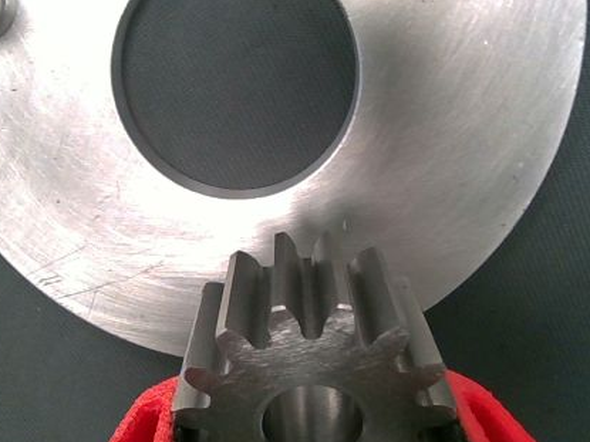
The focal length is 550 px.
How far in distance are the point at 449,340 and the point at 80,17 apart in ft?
0.366

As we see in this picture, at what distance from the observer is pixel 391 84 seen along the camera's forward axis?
0.113 metres

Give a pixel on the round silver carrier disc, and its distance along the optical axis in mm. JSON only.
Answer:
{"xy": [478, 149], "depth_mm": 117}

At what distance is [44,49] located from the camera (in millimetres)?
108

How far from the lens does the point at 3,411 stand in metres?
0.145

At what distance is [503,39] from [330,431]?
0.080 metres

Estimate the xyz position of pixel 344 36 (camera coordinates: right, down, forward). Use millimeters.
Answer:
(10, -37, 112)

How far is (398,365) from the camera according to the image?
0.075m

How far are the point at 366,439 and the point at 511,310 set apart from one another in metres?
0.073

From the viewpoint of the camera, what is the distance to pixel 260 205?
121 mm

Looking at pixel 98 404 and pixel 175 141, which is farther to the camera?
pixel 98 404

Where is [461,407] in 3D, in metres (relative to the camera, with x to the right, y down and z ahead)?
(0.024, 0.027, 0.079)

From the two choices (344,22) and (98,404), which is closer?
(344,22)

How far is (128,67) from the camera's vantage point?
0.114m

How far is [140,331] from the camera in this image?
13.0 cm

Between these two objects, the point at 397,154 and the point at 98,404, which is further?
the point at 98,404

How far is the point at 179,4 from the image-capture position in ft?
0.360

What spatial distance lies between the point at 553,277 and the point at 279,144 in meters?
0.073
